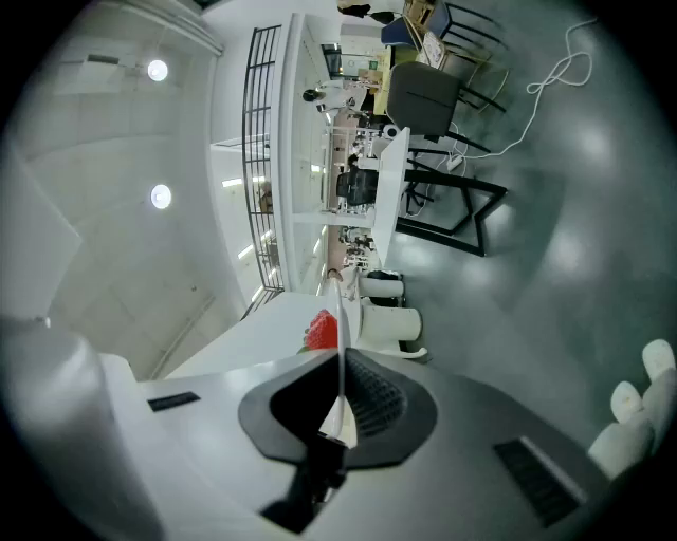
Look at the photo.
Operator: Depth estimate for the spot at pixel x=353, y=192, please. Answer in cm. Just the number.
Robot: 190.8
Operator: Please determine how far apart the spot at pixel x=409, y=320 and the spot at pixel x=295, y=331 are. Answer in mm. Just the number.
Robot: 1491
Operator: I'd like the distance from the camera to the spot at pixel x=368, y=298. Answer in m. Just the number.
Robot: 2.668
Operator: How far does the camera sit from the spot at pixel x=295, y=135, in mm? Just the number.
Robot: 3003
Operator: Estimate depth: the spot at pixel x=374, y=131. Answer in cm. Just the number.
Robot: 278.1
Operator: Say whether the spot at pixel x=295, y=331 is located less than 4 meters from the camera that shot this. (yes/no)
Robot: Yes
